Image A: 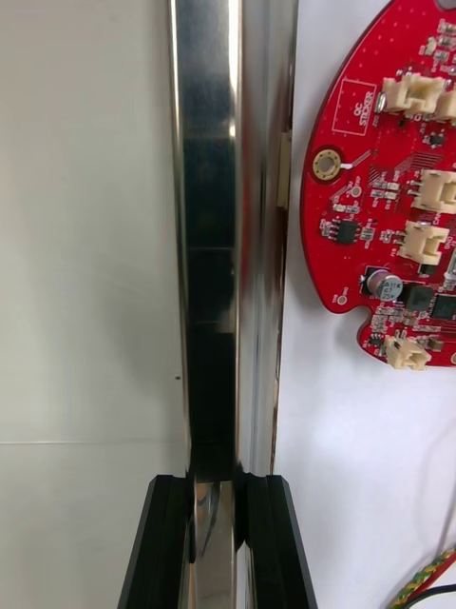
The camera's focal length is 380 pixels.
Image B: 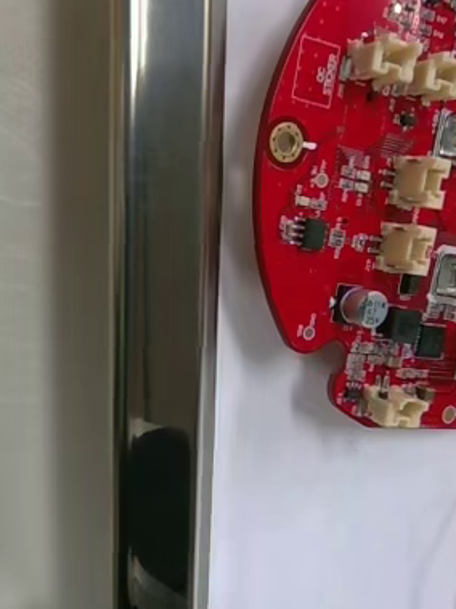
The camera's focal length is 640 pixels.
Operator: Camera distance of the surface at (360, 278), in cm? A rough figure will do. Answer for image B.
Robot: Approximately 13 cm.
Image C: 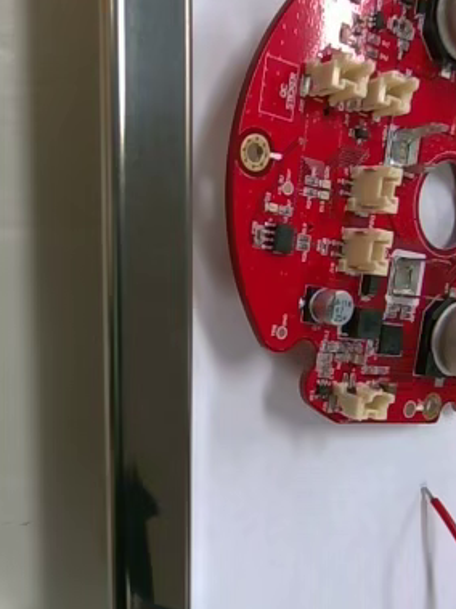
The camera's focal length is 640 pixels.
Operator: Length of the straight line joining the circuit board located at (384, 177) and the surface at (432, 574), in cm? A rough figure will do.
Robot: It comes to 12 cm.
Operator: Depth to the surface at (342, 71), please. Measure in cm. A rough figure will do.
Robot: It's 13 cm away.
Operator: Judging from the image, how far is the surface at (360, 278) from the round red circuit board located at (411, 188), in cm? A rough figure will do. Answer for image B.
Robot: Roughly 2 cm.
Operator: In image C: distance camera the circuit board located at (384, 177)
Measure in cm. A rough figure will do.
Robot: That's 14 cm.
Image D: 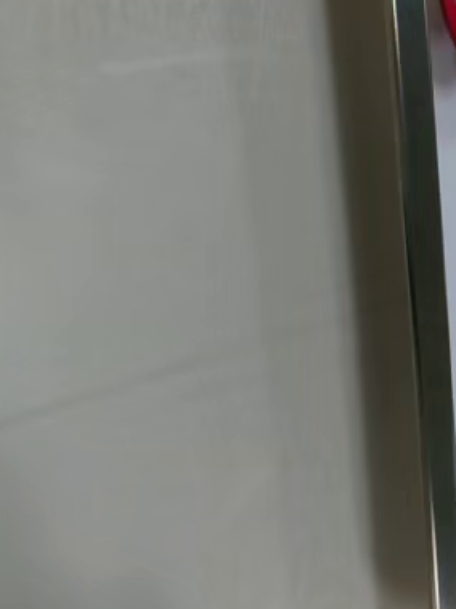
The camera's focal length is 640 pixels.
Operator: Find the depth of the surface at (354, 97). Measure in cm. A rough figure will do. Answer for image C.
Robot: Estimated at 14 cm.
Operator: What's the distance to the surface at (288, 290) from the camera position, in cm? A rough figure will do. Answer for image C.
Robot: Around 14 cm.
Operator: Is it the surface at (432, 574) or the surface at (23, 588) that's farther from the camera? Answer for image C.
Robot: Farther: the surface at (432, 574)
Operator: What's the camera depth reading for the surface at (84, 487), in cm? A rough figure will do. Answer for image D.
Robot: About 20 cm from the camera.
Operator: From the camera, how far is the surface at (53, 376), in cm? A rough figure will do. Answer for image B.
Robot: It's 10 cm away.
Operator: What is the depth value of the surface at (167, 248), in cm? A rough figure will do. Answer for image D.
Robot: 20 cm, roughly.
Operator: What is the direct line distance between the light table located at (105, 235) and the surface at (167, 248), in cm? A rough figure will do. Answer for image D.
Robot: Best guess: 2 cm.
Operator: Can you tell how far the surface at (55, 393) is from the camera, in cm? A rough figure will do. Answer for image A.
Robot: The depth is 16 cm.
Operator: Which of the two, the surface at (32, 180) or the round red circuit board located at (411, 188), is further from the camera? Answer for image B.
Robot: I'd go with the round red circuit board located at (411, 188).
